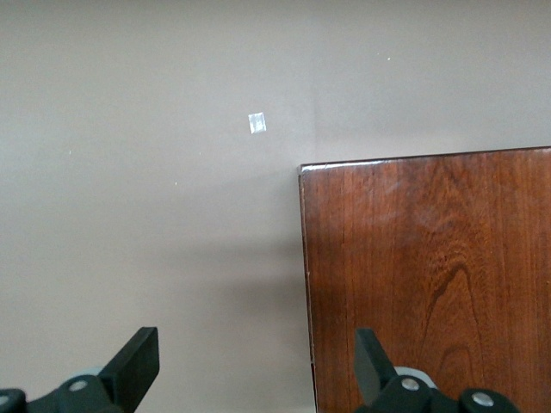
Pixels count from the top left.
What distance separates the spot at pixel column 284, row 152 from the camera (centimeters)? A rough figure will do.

Around 54 cm.

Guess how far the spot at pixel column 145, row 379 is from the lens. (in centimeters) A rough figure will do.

Around 14 cm.

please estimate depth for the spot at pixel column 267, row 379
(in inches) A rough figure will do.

Around 23 in.

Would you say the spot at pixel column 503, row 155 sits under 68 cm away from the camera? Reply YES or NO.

YES.

